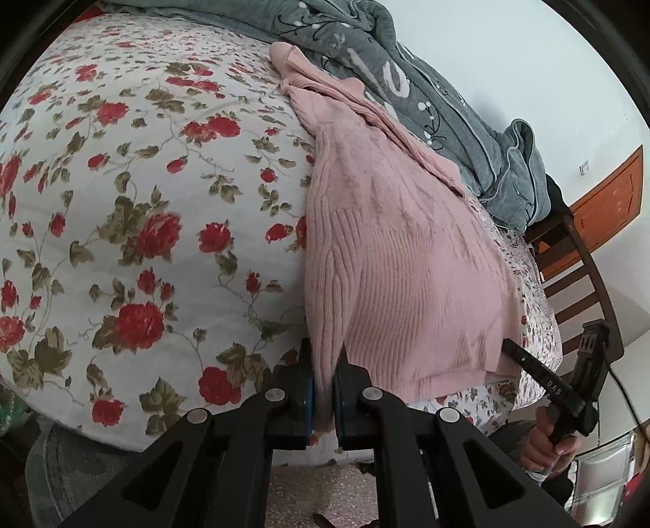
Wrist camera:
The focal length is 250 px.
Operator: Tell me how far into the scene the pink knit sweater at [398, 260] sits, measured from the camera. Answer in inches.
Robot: 5.2 inches
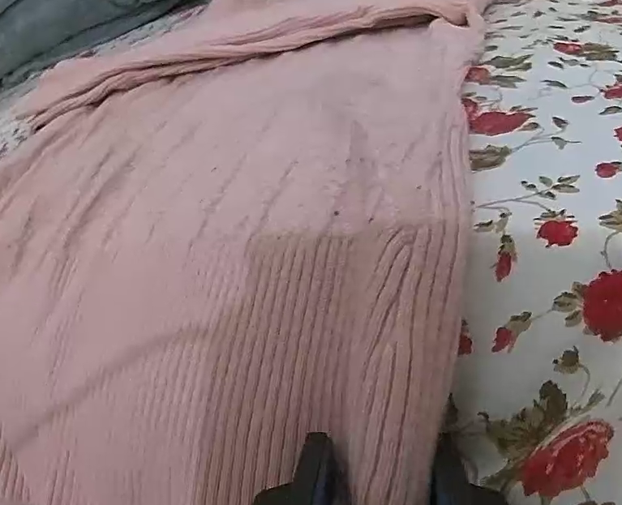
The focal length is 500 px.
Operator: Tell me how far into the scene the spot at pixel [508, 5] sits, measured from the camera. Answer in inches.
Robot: 11.7 inches
